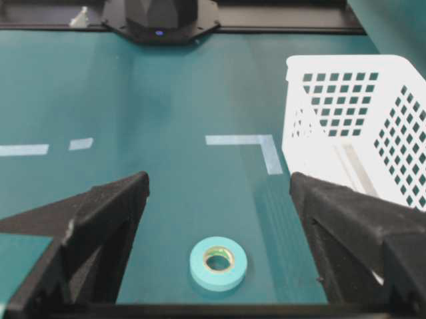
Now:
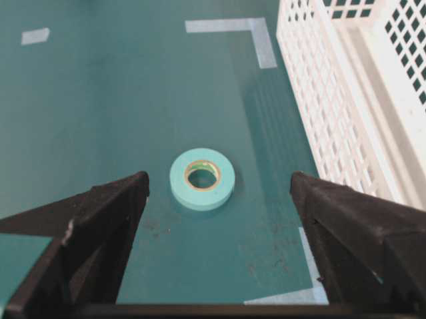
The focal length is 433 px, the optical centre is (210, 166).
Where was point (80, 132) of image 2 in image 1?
hidden
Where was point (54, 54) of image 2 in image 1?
[95, 158]
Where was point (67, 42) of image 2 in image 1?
[106, 149]
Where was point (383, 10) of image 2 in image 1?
[371, 131]
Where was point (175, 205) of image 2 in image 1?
[194, 285]
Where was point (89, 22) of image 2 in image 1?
[125, 134]
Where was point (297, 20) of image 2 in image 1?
[298, 135]
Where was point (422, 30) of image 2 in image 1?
[403, 145]
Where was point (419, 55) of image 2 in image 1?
[403, 165]
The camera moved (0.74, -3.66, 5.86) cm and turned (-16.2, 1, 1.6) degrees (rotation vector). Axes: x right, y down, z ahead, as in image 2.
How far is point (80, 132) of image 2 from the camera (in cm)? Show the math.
In image 1: hidden, so can't triangulate
Depth ≈ 38.3 cm
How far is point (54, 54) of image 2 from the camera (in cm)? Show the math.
In image 1: (95, 158)
Lens distortion: small
Corrected for the turn = (95, 158) rotated by (16.2, -1, -1.6) degrees = (79, 35)
Disparity in x = 79 − 54 = 25 px
Pixels from centre = 79 − 210 = -131 px
Depth = (focal length × move right − pixels from centre × move ahead) ÷ disparity = (433 × 0.74 − (-131) × 5.86) ÷ 25 = (320.42 − (-767.66)) ÷ 25 = 1088.08 ÷ 25 = 43.5 cm
